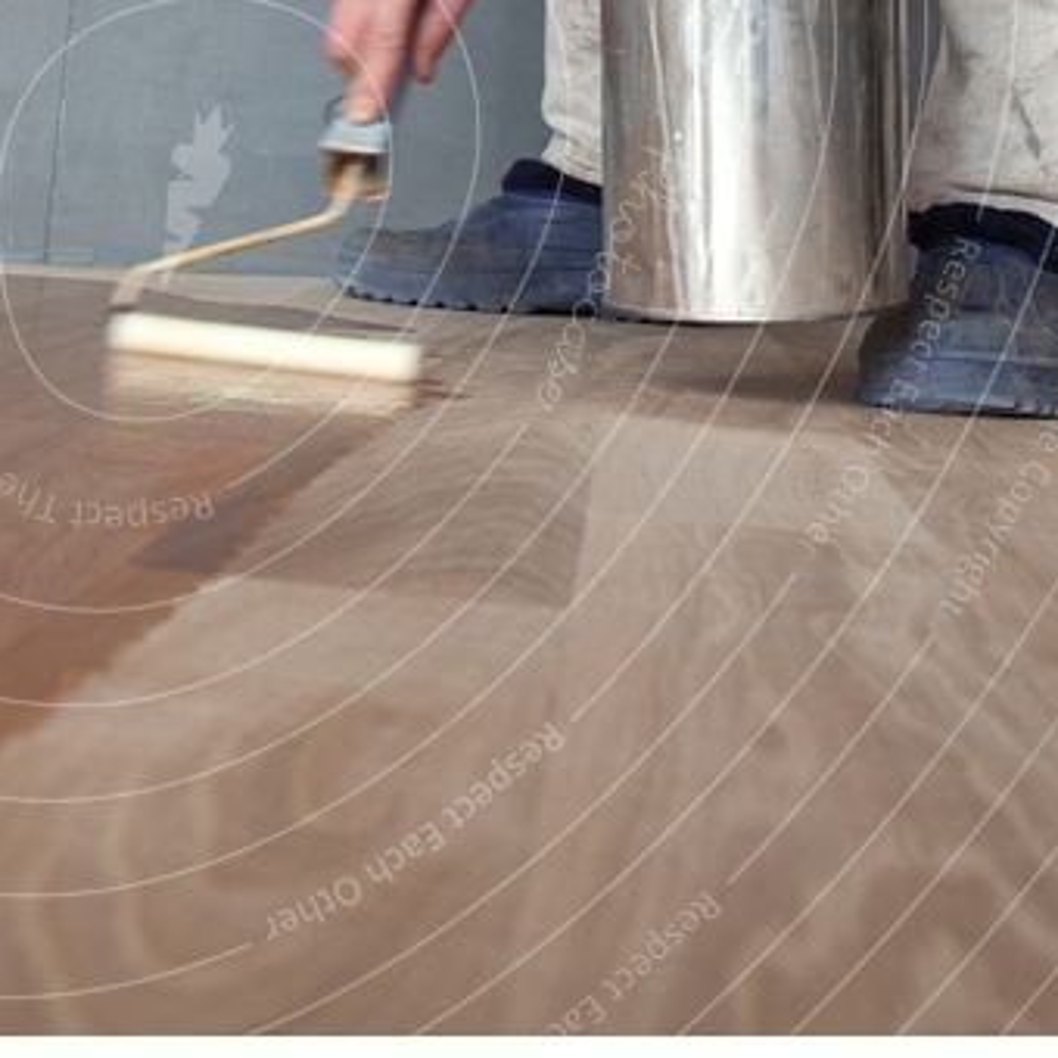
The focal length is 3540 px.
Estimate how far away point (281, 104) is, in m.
2.771
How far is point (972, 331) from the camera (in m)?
1.851
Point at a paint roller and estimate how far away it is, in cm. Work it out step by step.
Location: (275, 343)
Endpoints: (132, 356), (390, 191)
Size in pixels = sqrt((390 - 132)^2 + (356 - 191)^2) = 306 px
True size ≈ 15.9 cm
Distance = focal length * true size / size in pixels = 3540 * 15.9 / 306 = 183.9 cm
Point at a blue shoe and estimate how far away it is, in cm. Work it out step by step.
Location: (493, 253)
Endpoints: (337, 275), (602, 234)
Size in pixels = sqrt((602 - 337)^2 + (275 - 234)^2) = 268 px
True size ≈ 17.0 cm
Distance = focal length * true size / size in pixels = 3540 * 17.0 / 268 = 224.6 cm
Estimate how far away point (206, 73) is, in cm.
275.2
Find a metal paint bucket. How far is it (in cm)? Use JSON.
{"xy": [754, 76], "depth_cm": 179.5}
